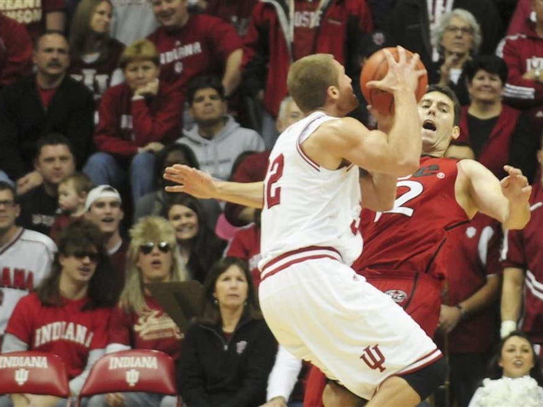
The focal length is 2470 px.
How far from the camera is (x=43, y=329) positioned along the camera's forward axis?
60.8 ft

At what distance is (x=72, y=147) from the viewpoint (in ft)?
75.4

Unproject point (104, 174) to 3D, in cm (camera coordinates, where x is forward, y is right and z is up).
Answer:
(2234, -150, 26)

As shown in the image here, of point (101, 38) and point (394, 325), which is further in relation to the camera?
point (101, 38)

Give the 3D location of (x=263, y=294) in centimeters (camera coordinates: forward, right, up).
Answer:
(1195, -4, -44)

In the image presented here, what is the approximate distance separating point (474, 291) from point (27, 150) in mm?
5913

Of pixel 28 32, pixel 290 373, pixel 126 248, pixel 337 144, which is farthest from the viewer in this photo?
pixel 28 32

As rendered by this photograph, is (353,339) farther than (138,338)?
No

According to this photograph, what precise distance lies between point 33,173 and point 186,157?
1.99 metres

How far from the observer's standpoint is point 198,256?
20217 mm

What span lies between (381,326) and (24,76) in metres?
13.3

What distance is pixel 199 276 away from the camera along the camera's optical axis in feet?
66.1

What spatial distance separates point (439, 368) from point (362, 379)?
14.7 inches

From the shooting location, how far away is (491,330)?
19115mm

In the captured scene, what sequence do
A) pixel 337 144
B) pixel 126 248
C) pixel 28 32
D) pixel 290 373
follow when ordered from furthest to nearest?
pixel 28 32 → pixel 126 248 → pixel 290 373 → pixel 337 144

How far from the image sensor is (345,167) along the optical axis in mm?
11884

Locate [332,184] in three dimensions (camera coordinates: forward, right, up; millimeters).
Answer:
(11821, 294, 89)

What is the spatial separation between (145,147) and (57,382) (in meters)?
5.42

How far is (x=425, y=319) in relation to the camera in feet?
44.3

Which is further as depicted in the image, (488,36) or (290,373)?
(488,36)

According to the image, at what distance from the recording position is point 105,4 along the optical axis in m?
23.7

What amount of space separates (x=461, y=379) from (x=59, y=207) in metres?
4.44

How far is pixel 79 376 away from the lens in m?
18.1
